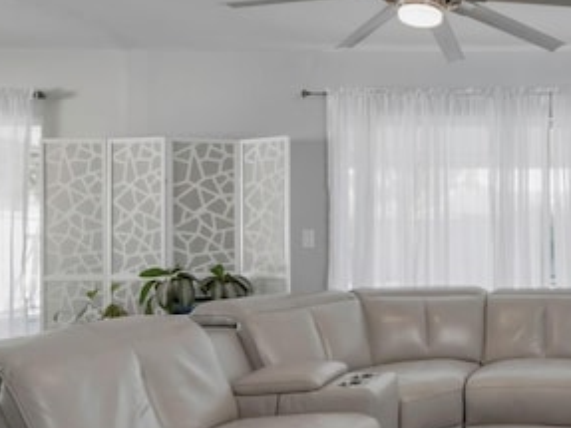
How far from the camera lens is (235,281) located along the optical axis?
4.60m

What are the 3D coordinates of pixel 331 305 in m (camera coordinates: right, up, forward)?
(0.28, -0.54, 3.87)

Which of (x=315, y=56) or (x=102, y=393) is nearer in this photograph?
(x=102, y=393)

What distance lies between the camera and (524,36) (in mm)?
2624

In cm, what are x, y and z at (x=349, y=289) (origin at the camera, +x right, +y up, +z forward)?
(46, -53, 456)

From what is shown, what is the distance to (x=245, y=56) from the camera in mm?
4913

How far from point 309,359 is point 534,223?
1.95 meters

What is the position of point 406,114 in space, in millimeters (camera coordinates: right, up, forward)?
(858, 694, 4535)

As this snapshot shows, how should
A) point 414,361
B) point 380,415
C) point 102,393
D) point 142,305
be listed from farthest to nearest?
1. point 142,305
2. point 414,361
3. point 380,415
4. point 102,393

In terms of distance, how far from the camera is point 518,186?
435 cm

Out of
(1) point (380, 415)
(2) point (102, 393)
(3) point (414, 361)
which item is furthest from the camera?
(3) point (414, 361)

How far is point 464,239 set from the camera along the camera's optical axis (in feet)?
14.5

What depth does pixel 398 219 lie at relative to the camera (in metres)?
4.52

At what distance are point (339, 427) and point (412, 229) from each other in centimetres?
221

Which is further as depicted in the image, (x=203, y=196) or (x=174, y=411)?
(x=203, y=196)

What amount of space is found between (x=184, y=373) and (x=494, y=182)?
2.61m

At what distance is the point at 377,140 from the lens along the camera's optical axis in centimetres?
457

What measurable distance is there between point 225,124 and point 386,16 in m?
2.44

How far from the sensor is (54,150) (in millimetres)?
4921

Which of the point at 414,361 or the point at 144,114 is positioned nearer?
the point at 414,361

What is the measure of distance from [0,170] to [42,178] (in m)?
0.33

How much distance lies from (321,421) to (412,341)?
149cm

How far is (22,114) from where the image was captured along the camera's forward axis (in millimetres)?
5046
